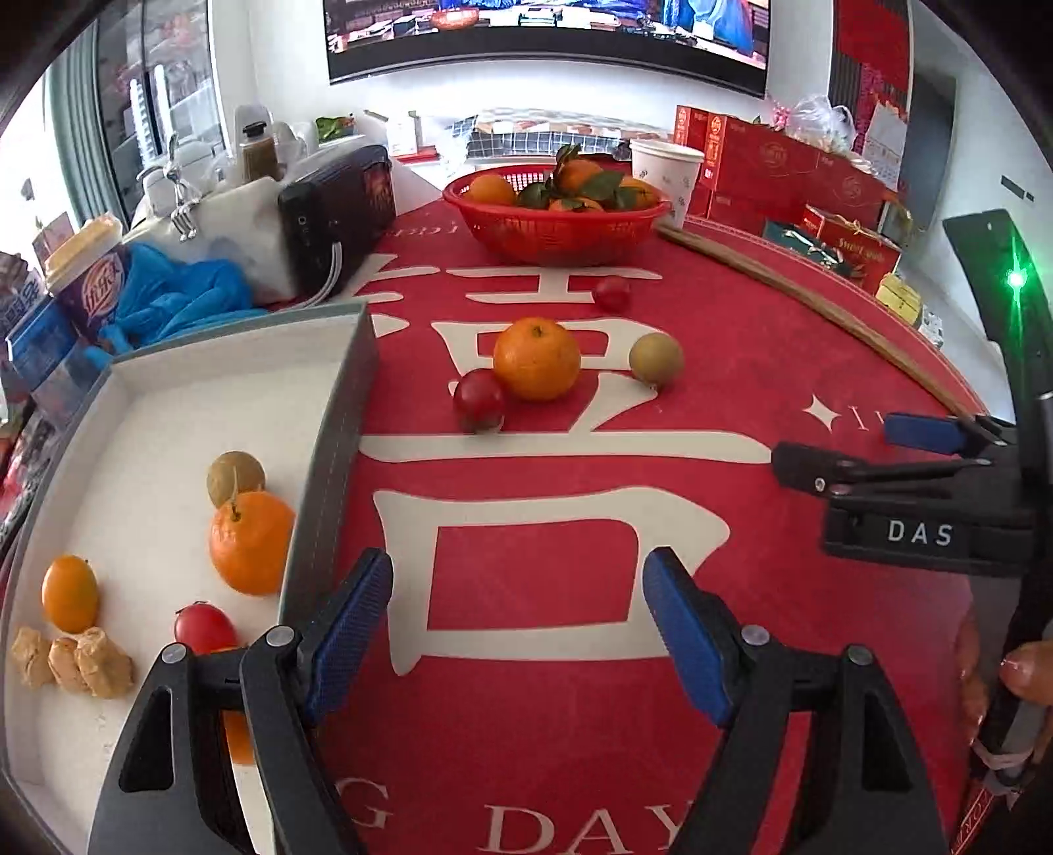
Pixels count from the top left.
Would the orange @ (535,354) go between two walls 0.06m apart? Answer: Yes
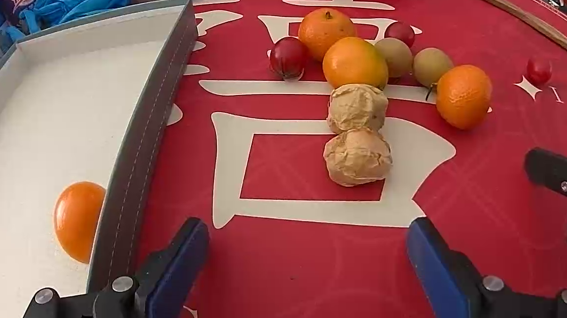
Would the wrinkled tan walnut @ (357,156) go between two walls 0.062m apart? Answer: Yes
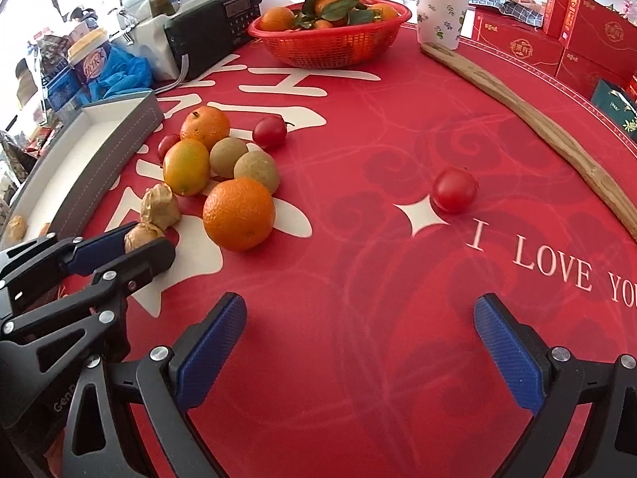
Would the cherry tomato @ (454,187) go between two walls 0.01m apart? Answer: No
